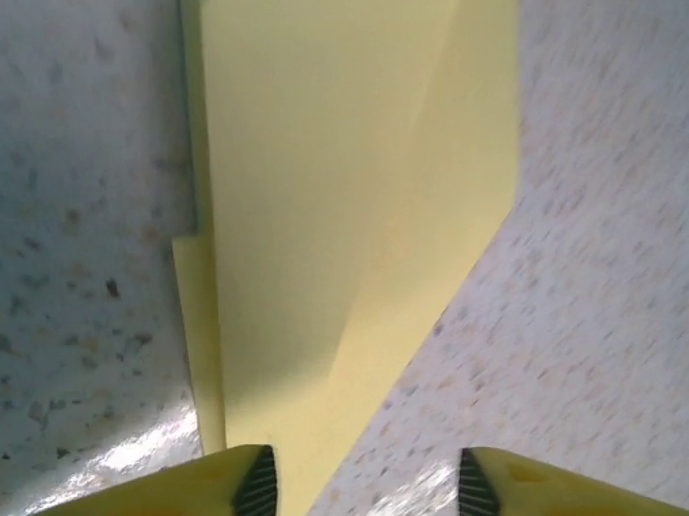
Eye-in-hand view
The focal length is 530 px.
> Is the surface at (x=381, y=428) nearer the camera than the surface at (x=220, y=419), or is it the reverse?
surface at (x=220, y=419)
> Looking at this photo, what's the depth of the surface at (x=688, y=145)? I need it in centimeters. Just the number.
20.9
> Which is closest to the camera between the surface at (x=201, y=373) and the surface at (x=364, y=497)?
surface at (x=201, y=373)
